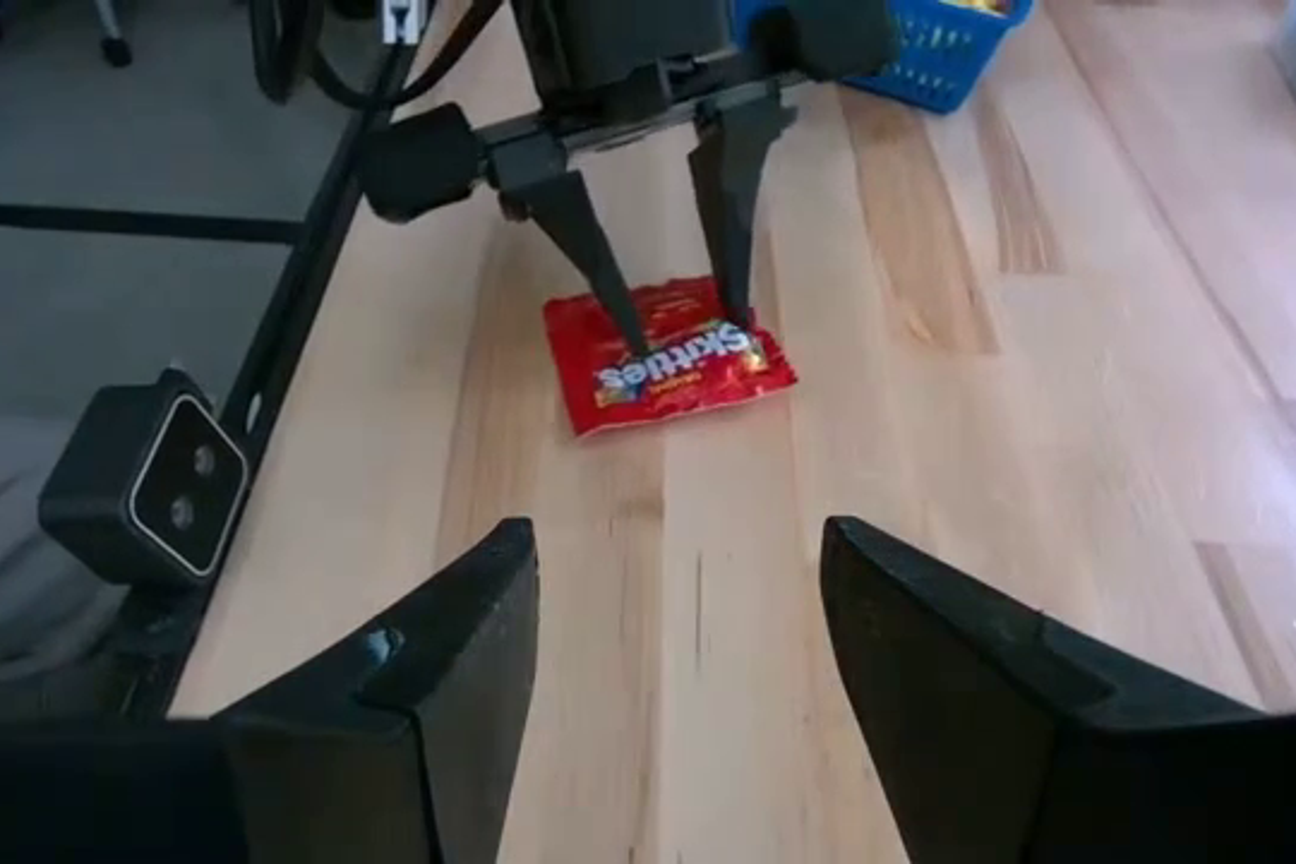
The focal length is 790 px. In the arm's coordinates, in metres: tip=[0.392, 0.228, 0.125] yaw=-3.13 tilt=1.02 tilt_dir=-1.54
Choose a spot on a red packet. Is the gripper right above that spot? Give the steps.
Red packet: pixel (714, 368)
Where the gripper would land: (684, 790)
Gap right in the image ≈ 0.017 m
Gap up in the image ≈ 0.142 m
Image right, in the arm's axes = (cos(yaw), sin(yaw)) = (cos(-3.13), sin(-3.13)) = (-1.000, -0.012)
Image up, in the arm's axes = (-sin(yaw), cos(yaw)) = (0.012, -1.000)
Move = gap right × image right + gap up × image up = 0.017 × (-1.000, -0.012) + 0.142 × (0.012, -1.000) = (-0.015, -0.142) m
New position = tip + move = (0.392, 0.228) + (-0.015, -0.142) = (0.377, 0.086) m
Length of the move = √((-0.015)² + (-0.142)²) = 0.143 m
Lined up (within 0.02 m)? 0.143 ≥ 0.02, so no
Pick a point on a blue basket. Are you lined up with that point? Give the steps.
Blue basket: pixel (937, 87)
Where the gripper would land: (684, 790)
Gap right in the image ≈ 0.142 m
Gap up in the image ≈ 0.325 m
Image right, in the arm's axes = (cos(yaw), sin(yaw)) = (cos(-3.13), sin(-3.13)) = (-1.000, -0.012)
Image up, in the arm's axes = (-sin(yaw), cos(yaw)) = (0.012, -1.000)
Move = gap right × image right + gap up × image up = 0.142 × (-1.000, -0.012) + 0.325 × (0.012, -1.000) = (-0.138, -0.327) m
New position = tip + move = (0.392, 0.228) + (-0.138, -0.327) = (0.254, -0.099) m
Length of the move = √((-0.138)² + (-0.327)²) = 0.355 m
Lined up (within 0.02 m)? 0.355 ≥ 0.02, so no
